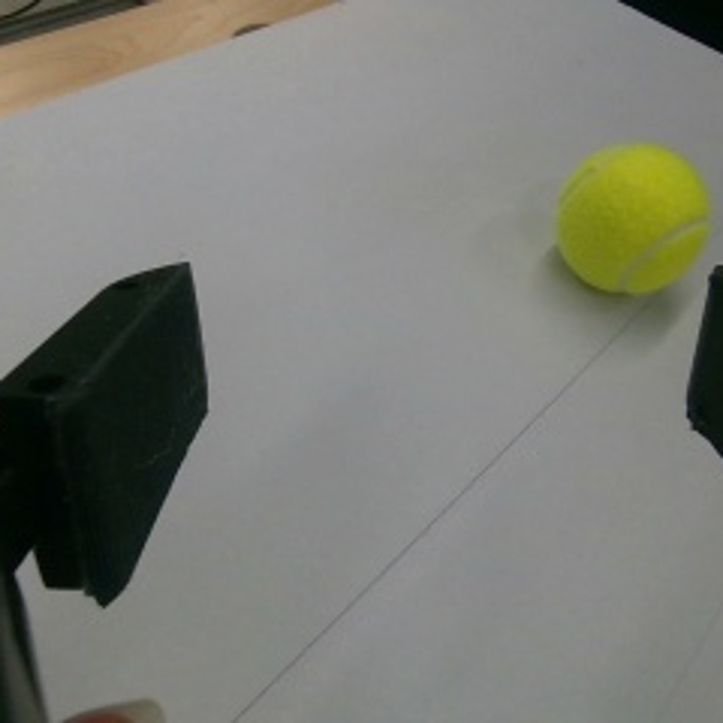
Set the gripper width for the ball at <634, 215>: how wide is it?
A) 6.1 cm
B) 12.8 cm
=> A)
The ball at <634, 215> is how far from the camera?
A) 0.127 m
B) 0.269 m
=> B)
